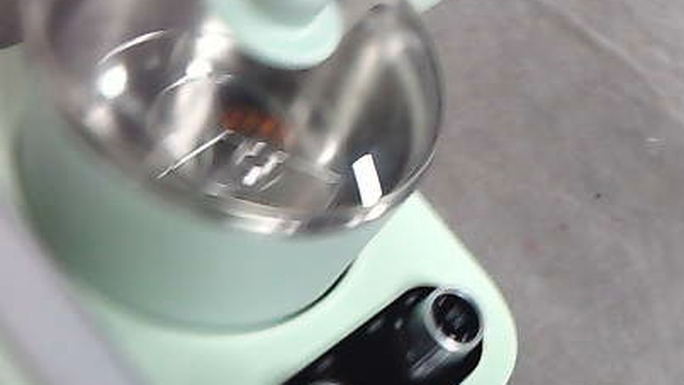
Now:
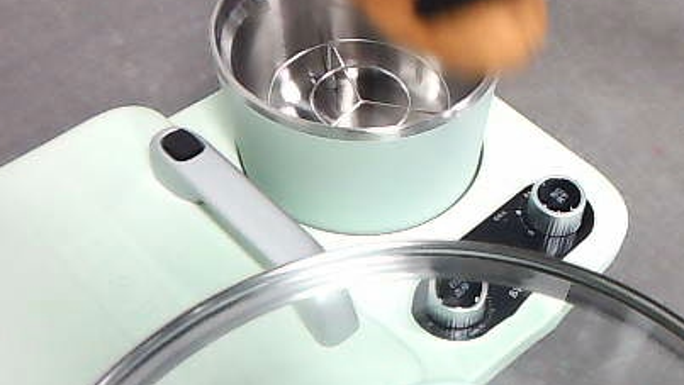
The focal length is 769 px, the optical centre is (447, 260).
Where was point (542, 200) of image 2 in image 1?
[434, 323]
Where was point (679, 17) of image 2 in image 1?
[563, 91]
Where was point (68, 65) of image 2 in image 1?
out of view
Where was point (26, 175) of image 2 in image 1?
out of view
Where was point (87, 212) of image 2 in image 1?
out of view
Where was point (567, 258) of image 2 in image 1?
out of view
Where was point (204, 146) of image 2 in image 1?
out of view
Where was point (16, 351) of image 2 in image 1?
out of view
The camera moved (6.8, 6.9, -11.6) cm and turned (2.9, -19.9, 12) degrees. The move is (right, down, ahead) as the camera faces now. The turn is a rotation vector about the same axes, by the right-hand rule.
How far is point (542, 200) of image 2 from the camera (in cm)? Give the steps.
Match in image 1: (434, 323)
Lens distortion: small
Corrected for the turn = (434, 323) rotated by (-2.9, 19.9, -12) degrees = (729, 340)
Disparity in x = 729 − 542 = 187 px
Pixels from centre = 729 − 447 = 282 px
Depth = (focal length × move right − pixels from centre × move ahead) / disparity = (769 × 6.8 − 282 × (-11.6)) / 187 = (5229.2 − (-3271.2)) / 187 = 8500.4 / 187 = 45.5 cm
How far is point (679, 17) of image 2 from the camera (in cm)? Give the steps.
Match in image 1: (563, 91)
Lens distortion: small
Corrected for the turn = (563, 91) rotated by (-2.9, 19.9, -12) degrees = (819, 62)
Disparity in x = 819 − 679 = 140 px
Pixels from centre = 819 − 447 = 372 px
Depth = (focal length × move right − pixels from centre × move ahead) / disparity = (769 × 6.8 − 372 × (-11.6)) / 140 = (5229.2 − (-4315.2)) / 140 = 9544.4 / 140 = 68.2 cm
